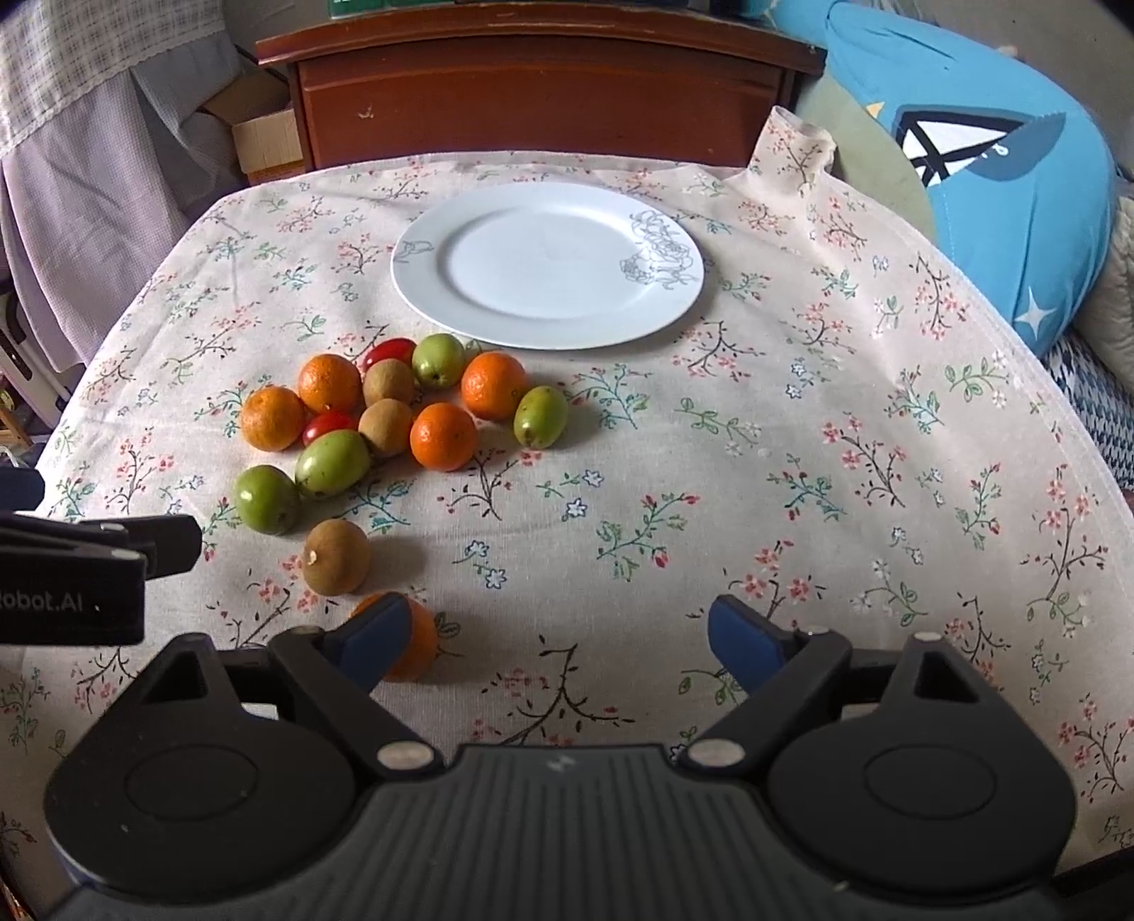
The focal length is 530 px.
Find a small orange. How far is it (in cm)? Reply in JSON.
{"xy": [443, 436], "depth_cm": 22.1}
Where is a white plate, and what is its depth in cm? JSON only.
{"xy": [549, 266], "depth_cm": 32.8}
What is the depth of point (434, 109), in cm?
37.1
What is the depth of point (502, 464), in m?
0.239
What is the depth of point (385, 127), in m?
0.379
